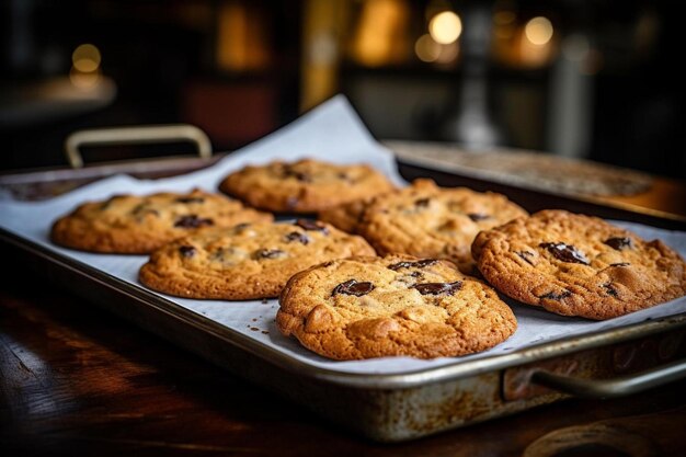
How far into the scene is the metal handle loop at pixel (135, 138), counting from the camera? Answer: Judging by eye, the metal handle loop at pixel (135, 138) is 832 millimeters from the camera.
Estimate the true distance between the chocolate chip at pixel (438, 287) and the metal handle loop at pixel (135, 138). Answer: The Euclidean distance from the chocolate chip at pixel (438, 287) to the metal handle loop at pixel (135, 138) measures 346 millimeters.
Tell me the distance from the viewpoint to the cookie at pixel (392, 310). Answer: The depth of the cookie at pixel (392, 310) is 518 millimeters.
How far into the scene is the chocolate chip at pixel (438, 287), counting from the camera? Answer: The camera is separated from the chocolate chip at pixel (438, 287) by 536 millimeters.
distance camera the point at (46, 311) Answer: The distance between the lens and the point at (46, 311) is 594 millimeters.
